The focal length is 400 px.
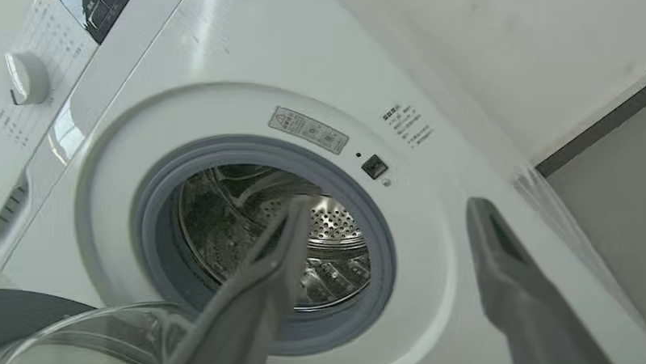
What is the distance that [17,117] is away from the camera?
50.7 centimetres

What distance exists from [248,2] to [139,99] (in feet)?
0.539

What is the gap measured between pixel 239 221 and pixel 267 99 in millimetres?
579

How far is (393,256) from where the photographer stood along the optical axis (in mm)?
503

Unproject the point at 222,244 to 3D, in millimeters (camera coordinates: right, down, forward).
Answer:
(-210, 133, 883)

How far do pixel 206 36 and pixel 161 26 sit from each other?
1.84 inches

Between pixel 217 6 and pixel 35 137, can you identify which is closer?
pixel 217 6

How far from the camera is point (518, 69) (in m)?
0.892

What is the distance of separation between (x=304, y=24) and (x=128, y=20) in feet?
0.589

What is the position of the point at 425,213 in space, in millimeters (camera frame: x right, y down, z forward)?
(119, 37, 458)

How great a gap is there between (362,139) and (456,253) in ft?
0.569

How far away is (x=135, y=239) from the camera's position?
1.891 ft

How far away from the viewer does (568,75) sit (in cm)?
87.2

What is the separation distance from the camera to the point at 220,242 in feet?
2.895

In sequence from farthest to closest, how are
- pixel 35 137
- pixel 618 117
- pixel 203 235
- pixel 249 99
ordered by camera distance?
1. pixel 618 117
2. pixel 203 235
3. pixel 35 137
4. pixel 249 99

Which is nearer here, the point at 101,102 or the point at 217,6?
the point at 217,6

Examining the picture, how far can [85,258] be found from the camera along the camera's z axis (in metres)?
0.585

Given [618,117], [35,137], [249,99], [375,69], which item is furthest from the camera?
[618,117]

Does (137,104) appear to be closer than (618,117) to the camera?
Yes

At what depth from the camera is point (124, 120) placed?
0.480m

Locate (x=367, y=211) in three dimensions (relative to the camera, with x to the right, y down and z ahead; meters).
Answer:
(0.052, 0.035, 0.476)

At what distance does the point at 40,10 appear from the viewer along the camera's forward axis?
0.450 meters

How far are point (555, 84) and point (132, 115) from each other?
878 millimetres
